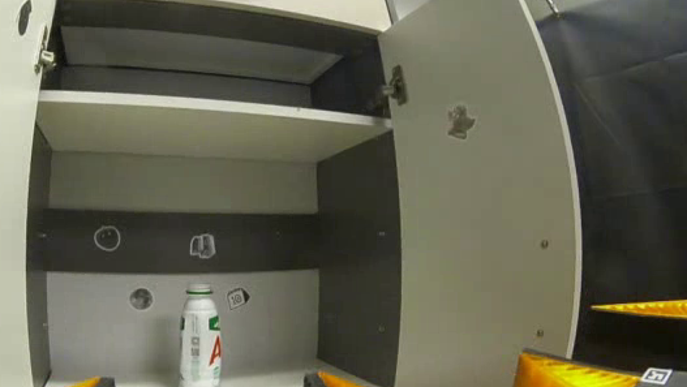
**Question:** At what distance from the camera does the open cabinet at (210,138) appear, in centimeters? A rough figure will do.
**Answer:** It's 62 cm away.

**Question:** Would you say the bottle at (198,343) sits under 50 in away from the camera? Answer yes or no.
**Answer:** Yes

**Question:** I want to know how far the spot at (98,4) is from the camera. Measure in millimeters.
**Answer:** Approximately 429 mm.

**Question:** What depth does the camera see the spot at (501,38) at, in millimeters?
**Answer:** Approximately 419 mm.

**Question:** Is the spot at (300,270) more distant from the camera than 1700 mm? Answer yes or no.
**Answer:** No

